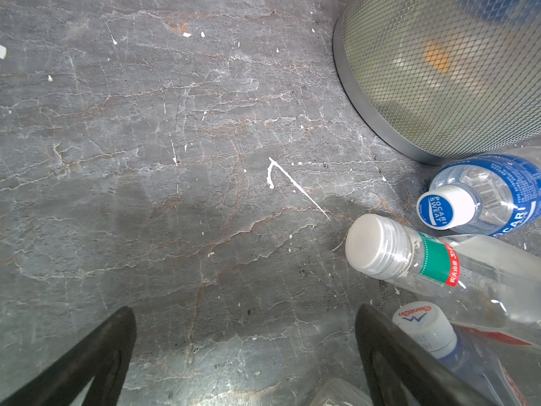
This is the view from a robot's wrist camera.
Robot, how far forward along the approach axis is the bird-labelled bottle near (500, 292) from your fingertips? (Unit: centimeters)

4.0 centimeters

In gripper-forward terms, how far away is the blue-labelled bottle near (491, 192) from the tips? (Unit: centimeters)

9.0 centimeters

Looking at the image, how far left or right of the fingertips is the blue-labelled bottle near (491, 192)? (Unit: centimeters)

right: 18.8 centimeters

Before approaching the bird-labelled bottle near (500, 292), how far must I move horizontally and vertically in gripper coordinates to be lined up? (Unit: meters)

right: 0.164 meters, down: 0.031 meters

